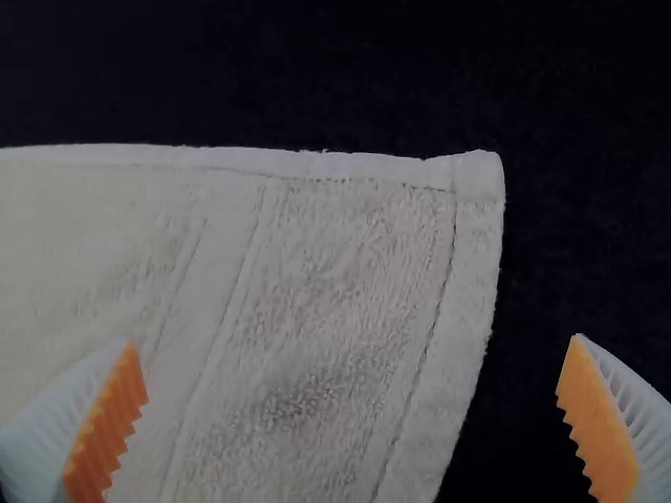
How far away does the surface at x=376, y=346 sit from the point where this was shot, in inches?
That's 5.4 inches.
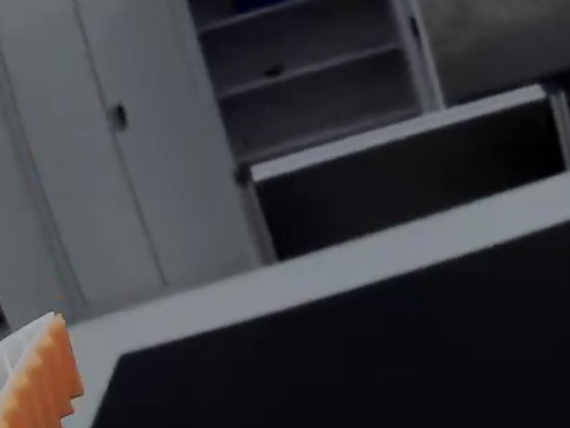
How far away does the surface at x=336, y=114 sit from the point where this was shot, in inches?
That's 155.7 inches.
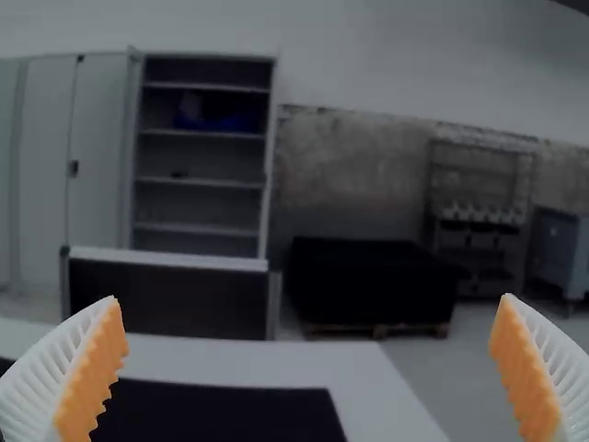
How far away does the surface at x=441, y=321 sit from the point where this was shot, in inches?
That's 134.8 inches.
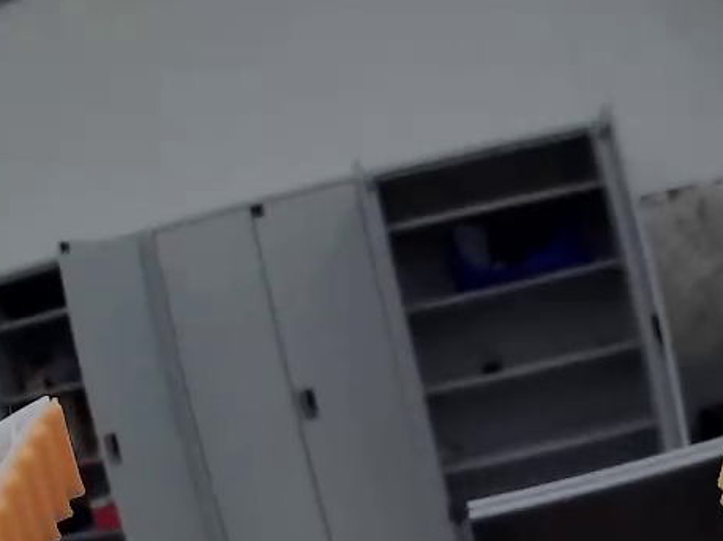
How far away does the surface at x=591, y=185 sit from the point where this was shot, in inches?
That's 144.1 inches.
